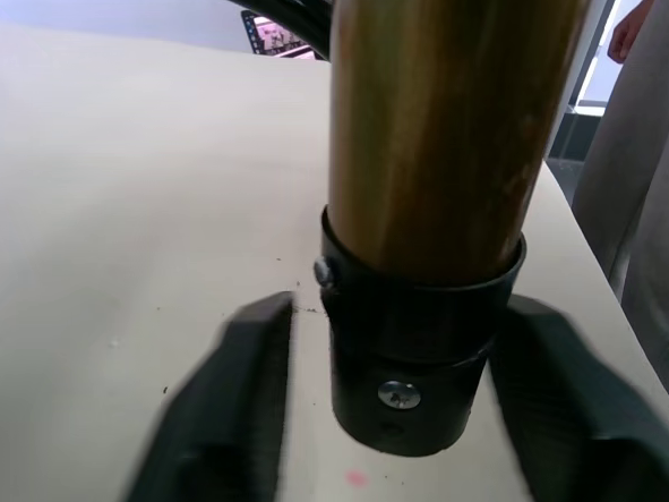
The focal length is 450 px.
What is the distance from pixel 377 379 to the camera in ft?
0.247

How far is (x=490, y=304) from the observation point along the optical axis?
0.070m

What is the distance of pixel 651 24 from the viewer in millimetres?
769

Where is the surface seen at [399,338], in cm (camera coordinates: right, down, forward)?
(1.0, 1.3, 6.9)

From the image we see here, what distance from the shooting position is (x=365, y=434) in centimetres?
8.6

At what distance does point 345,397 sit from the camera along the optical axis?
0.277 ft

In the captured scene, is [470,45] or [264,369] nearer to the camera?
[470,45]

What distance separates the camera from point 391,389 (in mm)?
76

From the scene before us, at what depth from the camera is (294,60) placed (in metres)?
0.539

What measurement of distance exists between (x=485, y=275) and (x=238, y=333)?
4.1 centimetres

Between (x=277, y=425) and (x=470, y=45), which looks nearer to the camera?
(x=470, y=45)

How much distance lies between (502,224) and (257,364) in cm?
4.1

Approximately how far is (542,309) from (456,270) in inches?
0.91

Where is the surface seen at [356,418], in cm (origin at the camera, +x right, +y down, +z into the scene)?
(0.4, 3.2, 8.5)

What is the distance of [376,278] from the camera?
0.214ft

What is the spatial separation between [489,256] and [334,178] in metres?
0.025

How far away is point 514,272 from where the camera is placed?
7.0 centimetres

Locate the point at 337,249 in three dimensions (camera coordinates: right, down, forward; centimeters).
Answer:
(0.0, 0.0, 6.9)
